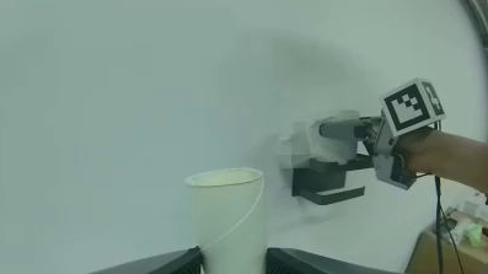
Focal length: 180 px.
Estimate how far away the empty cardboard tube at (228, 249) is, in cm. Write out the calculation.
Real size ≈ 3.5 cm
Edges: (201, 251), (265, 248)
Size in the image = √((265 − 201)² + (251 − 248)²) = 64 px
Depth = focal length × real size / size in the image = 180 × 3.5 / 64 = 9.8 cm
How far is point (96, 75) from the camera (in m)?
0.268
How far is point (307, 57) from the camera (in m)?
0.363
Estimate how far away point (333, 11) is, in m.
0.355
